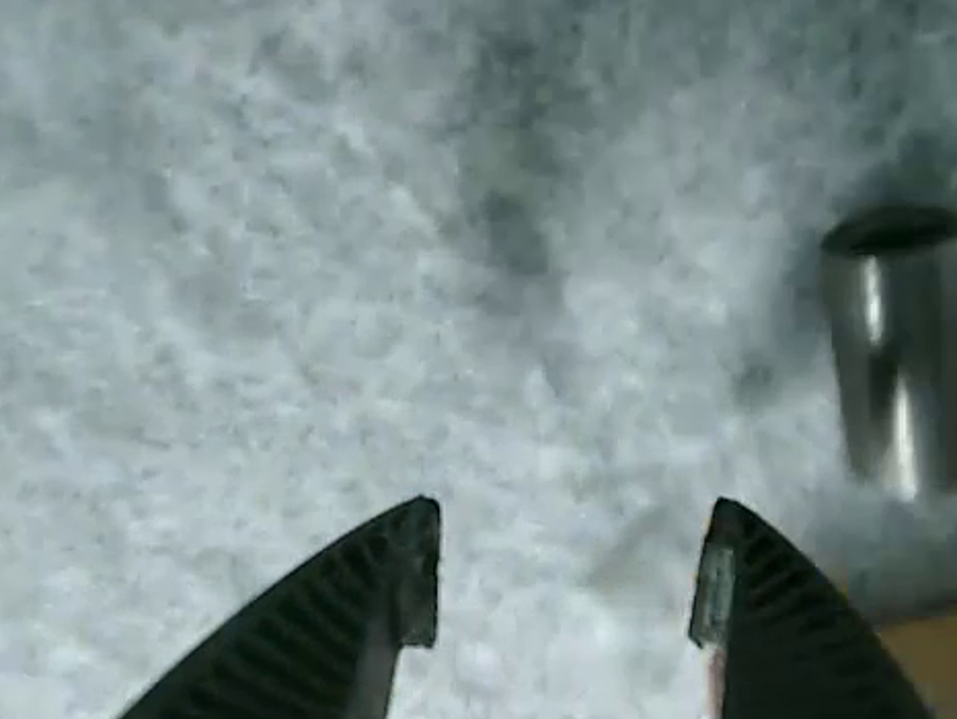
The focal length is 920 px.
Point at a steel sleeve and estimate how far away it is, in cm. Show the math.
Position in the image: (902, 352)
Edge pixels: (895, 204), (907, 498)
Size in the image = √((907 − 895)² + (498 − 204)²) = 294 px
Actual size ≈ 4.1 cm
Distance = focal length × actual size / size in the image = 920 × 4.1 / 294 = 12.8 cm
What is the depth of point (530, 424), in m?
0.145
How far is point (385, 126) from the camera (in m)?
0.126
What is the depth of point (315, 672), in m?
0.092
